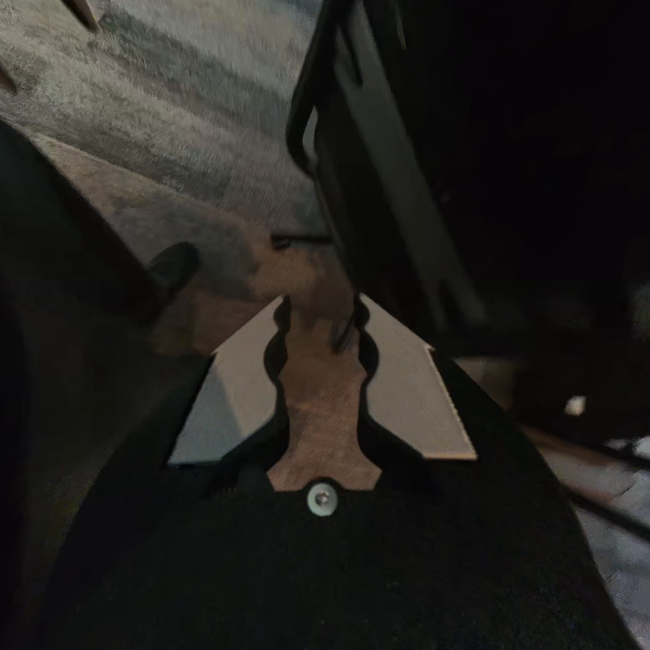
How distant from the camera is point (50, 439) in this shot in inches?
5.04

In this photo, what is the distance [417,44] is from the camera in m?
0.262

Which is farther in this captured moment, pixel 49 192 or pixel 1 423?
pixel 49 192

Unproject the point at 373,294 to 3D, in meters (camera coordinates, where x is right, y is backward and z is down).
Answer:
(0.094, -0.527, -0.060)

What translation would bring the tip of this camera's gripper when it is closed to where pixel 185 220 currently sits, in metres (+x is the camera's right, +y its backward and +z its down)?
(-0.428, -0.687, -0.306)

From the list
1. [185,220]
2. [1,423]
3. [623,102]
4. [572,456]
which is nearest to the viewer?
[623,102]

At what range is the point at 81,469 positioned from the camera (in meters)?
0.245

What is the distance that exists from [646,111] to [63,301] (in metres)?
0.360

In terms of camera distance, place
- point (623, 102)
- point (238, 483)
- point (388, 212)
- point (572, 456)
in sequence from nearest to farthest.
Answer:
1. point (238, 483)
2. point (623, 102)
3. point (388, 212)
4. point (572, 456)

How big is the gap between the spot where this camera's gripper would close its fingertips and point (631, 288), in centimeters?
19.0

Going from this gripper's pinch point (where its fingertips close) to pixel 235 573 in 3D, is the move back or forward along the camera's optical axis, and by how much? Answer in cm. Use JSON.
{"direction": "back", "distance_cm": 11.0}

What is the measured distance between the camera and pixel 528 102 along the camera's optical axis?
20.0 centimetres

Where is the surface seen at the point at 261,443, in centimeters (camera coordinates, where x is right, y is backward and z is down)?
(-1.6, -6.7, 2.9)

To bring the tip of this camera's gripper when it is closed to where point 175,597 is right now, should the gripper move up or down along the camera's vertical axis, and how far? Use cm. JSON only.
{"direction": "down", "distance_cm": 5.4}

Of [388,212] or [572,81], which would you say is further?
[388,212]

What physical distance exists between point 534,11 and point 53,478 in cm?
37.8

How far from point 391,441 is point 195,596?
4.6cm

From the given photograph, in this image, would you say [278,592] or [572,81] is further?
[572,81]

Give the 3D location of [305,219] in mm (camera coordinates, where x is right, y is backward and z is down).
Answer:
(-65, -917, -353)

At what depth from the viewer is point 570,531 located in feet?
0.168

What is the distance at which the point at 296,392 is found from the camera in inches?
34.73

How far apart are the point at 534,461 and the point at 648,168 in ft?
0.657

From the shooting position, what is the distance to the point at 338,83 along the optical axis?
38.5 centimetres

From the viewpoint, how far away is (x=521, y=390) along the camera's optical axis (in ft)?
3.302

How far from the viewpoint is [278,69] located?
91.9 centimetres

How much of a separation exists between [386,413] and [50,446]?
15.8 centimetres

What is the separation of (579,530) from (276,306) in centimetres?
11.0
